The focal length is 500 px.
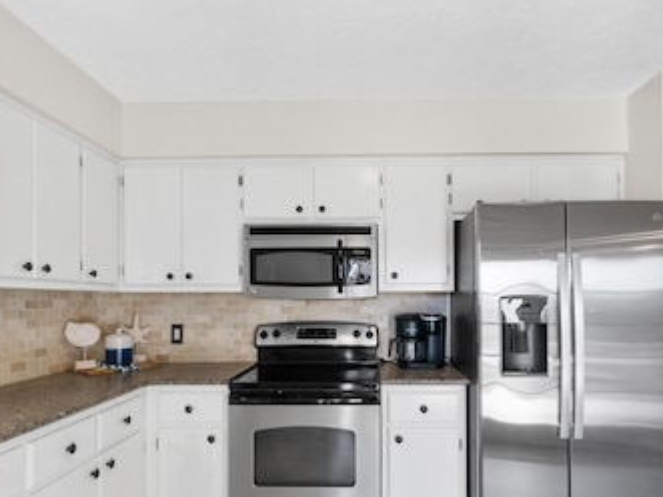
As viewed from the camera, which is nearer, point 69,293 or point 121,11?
point 121,11

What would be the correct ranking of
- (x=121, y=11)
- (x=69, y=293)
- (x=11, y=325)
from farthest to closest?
(x=69, y=293), (x=11, y=325), (x=121, y=11)

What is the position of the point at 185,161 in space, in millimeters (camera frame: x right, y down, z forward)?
(-845, -483, 3096)

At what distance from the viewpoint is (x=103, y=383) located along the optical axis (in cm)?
251

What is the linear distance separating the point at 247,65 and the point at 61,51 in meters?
0.85

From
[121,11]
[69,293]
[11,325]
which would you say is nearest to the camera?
[121,11]

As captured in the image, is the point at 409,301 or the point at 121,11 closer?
the point at 121,11

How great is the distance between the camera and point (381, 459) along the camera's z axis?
2422mm

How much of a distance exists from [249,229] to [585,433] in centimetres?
209

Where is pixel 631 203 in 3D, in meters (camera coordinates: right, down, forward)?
(1.39, -0.19, 2.24)

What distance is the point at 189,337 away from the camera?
3.23 meters

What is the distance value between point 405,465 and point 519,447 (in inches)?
22.8

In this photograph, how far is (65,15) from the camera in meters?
2.22

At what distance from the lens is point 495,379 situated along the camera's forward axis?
7.42 feet

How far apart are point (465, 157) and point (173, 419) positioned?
2166 mm

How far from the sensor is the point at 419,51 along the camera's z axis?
2.40 meters

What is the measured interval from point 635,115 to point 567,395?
1.63 meters

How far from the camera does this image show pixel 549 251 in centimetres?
228

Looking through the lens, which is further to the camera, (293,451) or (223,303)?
(223,303)

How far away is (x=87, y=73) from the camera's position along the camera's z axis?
9.14 feet

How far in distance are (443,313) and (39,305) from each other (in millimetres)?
2317

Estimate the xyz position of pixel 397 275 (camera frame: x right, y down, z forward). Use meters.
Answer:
(0.40, 0.18, 2.89)

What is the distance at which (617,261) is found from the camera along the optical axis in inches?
87.5
